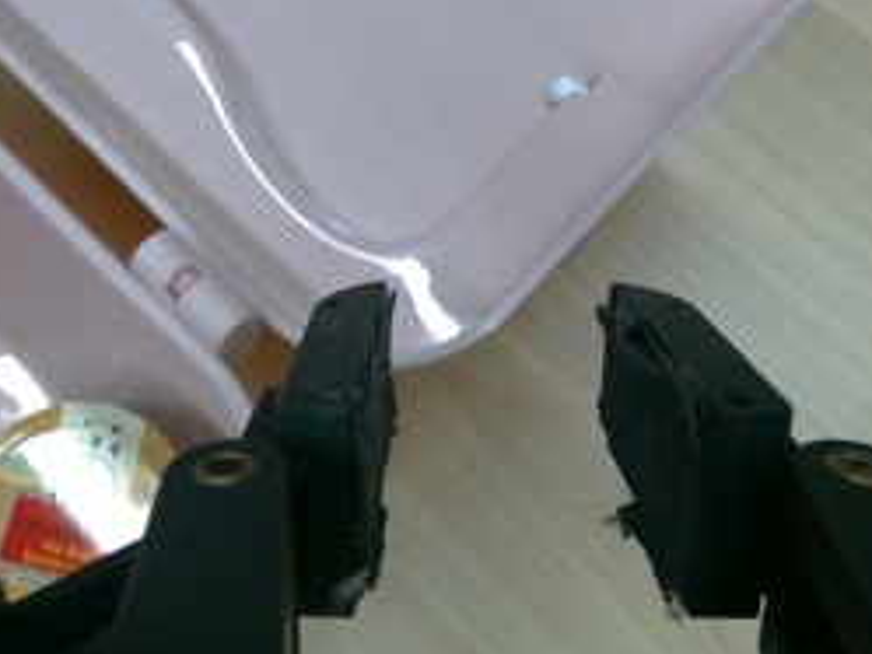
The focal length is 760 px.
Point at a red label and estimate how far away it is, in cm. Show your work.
Pixel: (43, 543)
Endpoints: (45, 568), (60, 507)
Apparent size = sqrt((60 - 45)^2 + (568 - 507)^2) = 63 px
Physical size ≈ 1.6 cm
Distance = focal length * physical size / apparent size = 760 * 1.6 / 63 = 19.3 cm
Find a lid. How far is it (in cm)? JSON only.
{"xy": [379, 68], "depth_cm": 16.0}
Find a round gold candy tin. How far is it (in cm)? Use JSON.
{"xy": [54, 498], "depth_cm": 20.8}
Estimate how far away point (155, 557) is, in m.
0.060
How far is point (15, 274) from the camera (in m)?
0.248
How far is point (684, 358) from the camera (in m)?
0.080
